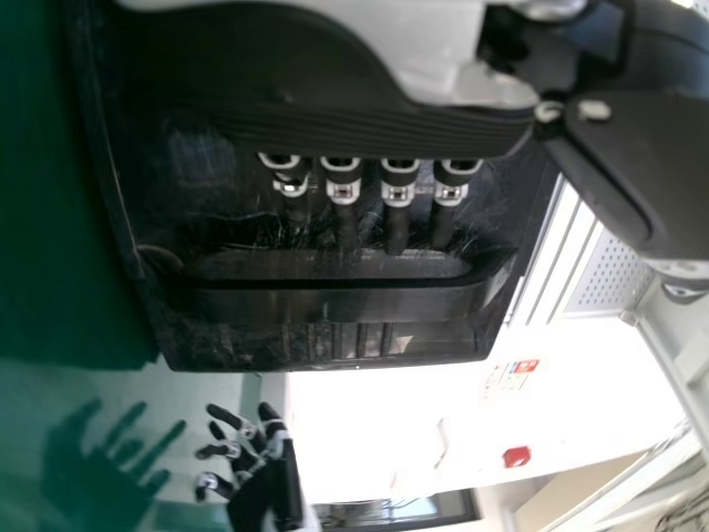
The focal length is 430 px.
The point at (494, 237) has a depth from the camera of 22.7 centimeters.
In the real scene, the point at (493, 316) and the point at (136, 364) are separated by 23.7 centimeters, point to point.
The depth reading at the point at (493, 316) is 26.9 centimeters.
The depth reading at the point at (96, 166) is 17.8 centimeters.
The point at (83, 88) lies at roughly 15.4 centimeters from the camera.
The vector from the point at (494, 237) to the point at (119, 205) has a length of 19.8 centimeters.
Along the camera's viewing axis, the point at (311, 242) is 21.8 centimeters out.
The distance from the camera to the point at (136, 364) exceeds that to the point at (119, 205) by 6.1 centimeters.
